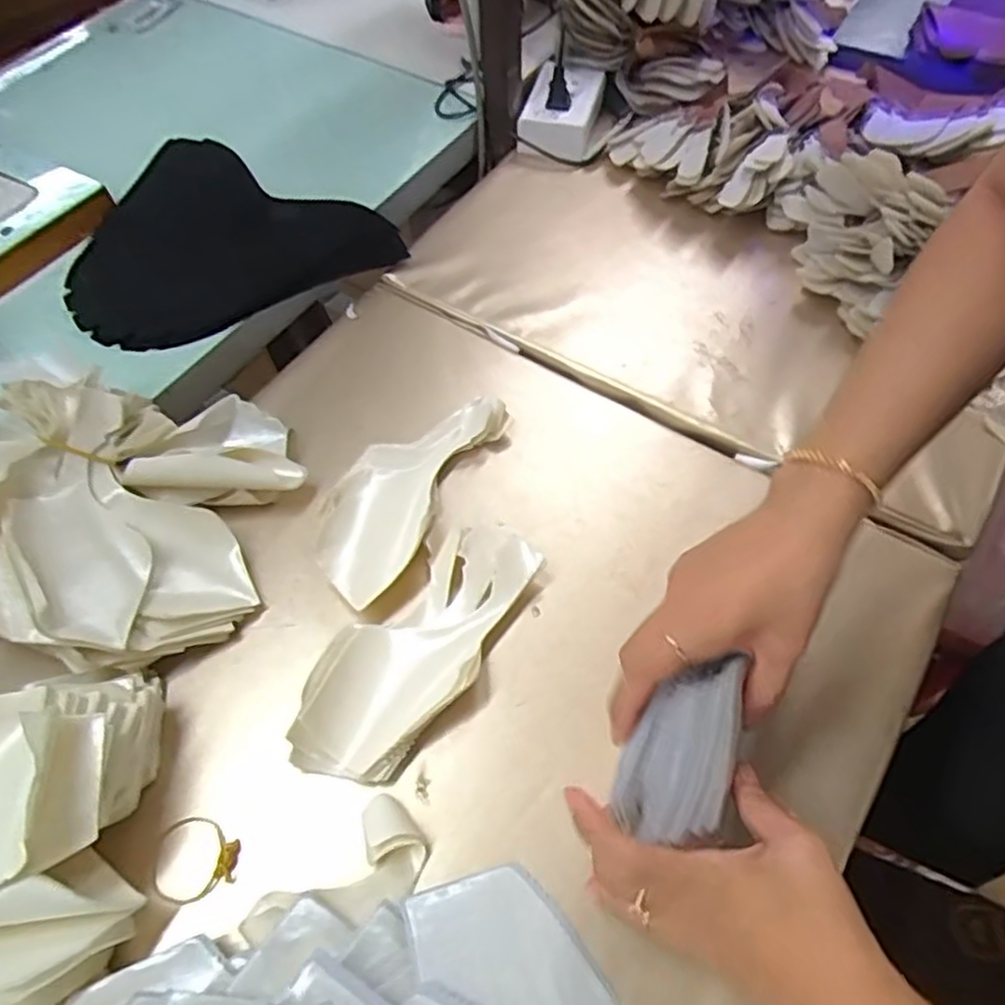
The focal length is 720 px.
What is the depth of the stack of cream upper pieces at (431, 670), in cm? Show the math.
Edge pixels: (515, 533), (307, 773)
Physical size ≈ 20.5 cm
Size in the image = √((515 - 307)² + (773 - 533)²) = 318 px
Depth = focal length × physical size / size in the image = 720 × 20.5 / 318 = 46.4 cm
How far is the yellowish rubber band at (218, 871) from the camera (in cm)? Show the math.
Edge pixels: (191, 815), (191, 904)
Physical size ≈ 5.1 cm
Size in the image = 904 - 815 = 89 px
Depth = focal length × physical size / size in the image = 720 × 5.1 / 89 = 41.3 cm
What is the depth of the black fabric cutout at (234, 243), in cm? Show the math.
Edge pixels: (74, 324), (375, 210)
Physical size ≈ 28.5 cm
Size in the image = √((375 - 74)² + (324 - 210)²) = 322 px
Depth = focal length × physical size / size in the image = 720 × 28.5 / 322 = 63.7 cm
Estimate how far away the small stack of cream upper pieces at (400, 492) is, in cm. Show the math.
Edge pixels: (493, 397), (343, 601)
Physical size ≈ 18.5 cm
Size in the image = √((493 - 343)² + (601 - 397)²) = 253 px
Depth = focal length × physical size / size in the image = 720 × 18.5 / 253 = 52.6 cm
